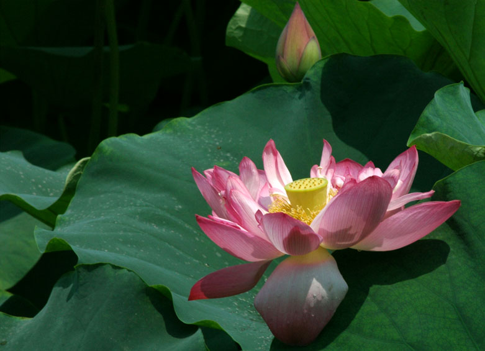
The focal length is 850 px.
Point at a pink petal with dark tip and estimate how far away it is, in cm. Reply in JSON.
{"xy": [408, 226], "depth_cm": 61.6}
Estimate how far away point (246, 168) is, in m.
0.71
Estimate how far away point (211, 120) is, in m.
0.90
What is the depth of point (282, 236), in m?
0.61
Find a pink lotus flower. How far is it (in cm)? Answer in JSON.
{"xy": [308, 232], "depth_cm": 60.2}
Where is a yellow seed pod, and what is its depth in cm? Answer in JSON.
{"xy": [308, 193], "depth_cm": 67.4}
